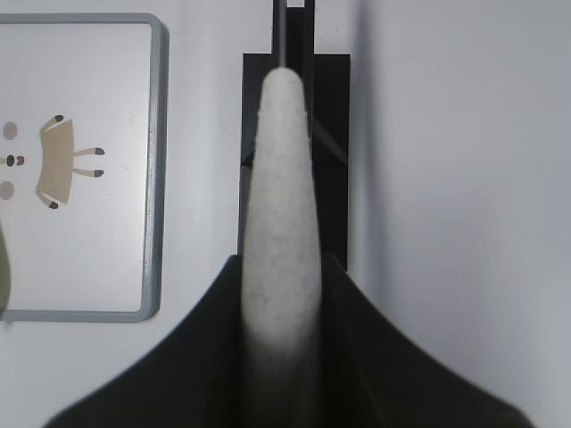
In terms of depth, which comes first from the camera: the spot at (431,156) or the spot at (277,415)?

The spot at (277,415).

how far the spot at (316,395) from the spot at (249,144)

24.1cm.

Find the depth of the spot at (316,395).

8.7cm.

